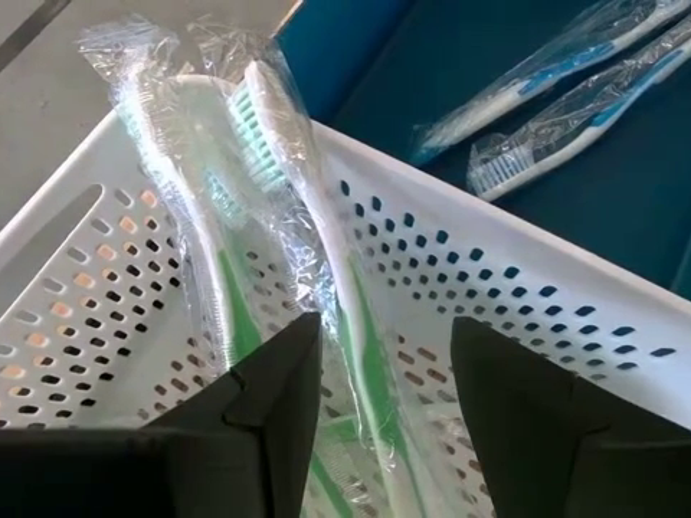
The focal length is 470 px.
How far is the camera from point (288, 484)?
7.3 centimetres

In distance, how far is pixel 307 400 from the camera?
0.282 ft

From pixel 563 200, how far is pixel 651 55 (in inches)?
3.34

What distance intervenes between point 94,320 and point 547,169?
19.0cm

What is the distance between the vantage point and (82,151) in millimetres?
122

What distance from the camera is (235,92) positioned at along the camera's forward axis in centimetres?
12.3

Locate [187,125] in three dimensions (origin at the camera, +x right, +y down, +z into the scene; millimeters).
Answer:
(-41, -34, 121)

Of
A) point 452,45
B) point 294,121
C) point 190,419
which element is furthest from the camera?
point 452,45

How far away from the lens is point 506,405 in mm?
78

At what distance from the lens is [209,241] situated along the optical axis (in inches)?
4.77

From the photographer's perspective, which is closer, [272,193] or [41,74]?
[272,193]

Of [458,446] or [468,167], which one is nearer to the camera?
[458,446]

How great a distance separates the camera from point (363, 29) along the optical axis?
0.22 m

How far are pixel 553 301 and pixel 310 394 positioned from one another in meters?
0.08

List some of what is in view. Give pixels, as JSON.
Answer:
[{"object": "white perforated basket", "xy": [488, 310]}]

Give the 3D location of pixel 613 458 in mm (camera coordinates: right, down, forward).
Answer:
(30, 23, 52)

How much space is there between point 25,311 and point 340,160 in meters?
0.10

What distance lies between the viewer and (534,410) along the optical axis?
0.226 feet
